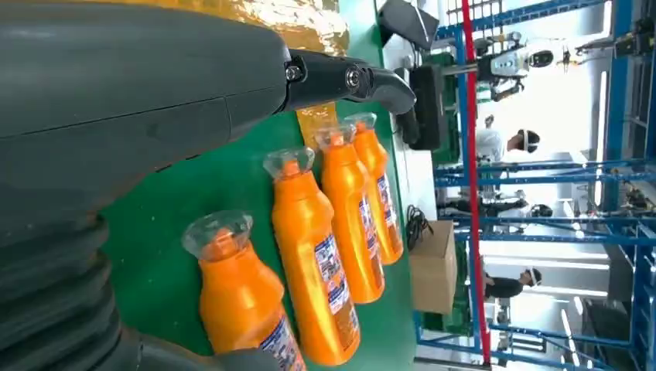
Checking: how far is the spot at (278, 197) from my camera right now in metres? Reply in plain English.
Answer: From where the picture was taken, the spot at (278, 197) is about 0.384 meters away.
Based on this photo, what's the distance between the spot at (201, 335) and the spot at (229, 272) in metres? Reply in plain English.
Answer: As the crow flies, the spot at (201, 335) to the spot at (229, 272) is 0.081 meters.
am i right that the spot at (229, 272) is further from camera than the spot at (275, 243)
Answer: no
the spot at (381, 62) or the spot at (260, 297) nearer to camera
Reply in plain English.
Answer: Comparing the spot at (381, 62) with the spot at (260, 297), the nearer to the camera is the spot at (260, 297).
